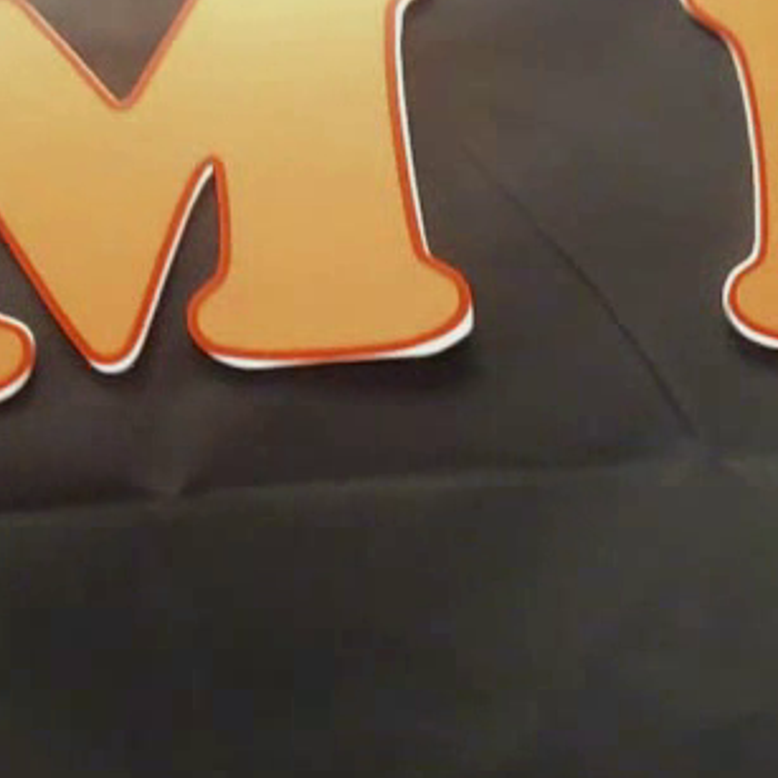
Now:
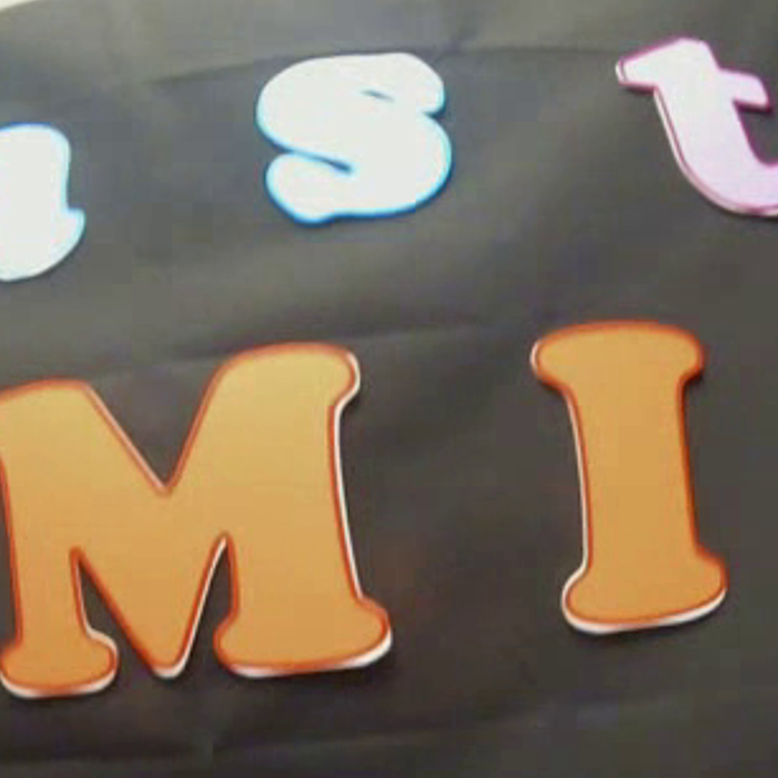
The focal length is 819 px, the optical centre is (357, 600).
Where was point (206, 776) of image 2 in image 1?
[172, 530]
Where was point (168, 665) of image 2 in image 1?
[113, 355]
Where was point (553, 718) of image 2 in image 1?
[697, 467]
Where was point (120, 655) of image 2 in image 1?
[39, 344]
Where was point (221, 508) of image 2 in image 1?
[209, 122]
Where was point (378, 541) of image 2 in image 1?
[457, 179]
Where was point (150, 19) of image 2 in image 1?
out of view
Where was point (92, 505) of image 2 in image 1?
[7, 132]
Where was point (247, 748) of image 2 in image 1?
[236, 489]
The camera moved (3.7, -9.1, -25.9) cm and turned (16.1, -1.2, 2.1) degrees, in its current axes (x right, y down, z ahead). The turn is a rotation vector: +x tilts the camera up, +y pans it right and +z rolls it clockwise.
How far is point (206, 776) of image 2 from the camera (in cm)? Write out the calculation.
Match in image 1: (172, 530)
Lens distortion: too large to triangulate
Depth by eye ~ 71.8 cm
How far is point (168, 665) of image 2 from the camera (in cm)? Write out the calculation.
Match in image 1: (113, 355)
Lens distortion: too large to triangulate
Depth by eye ~ 71.5 cm
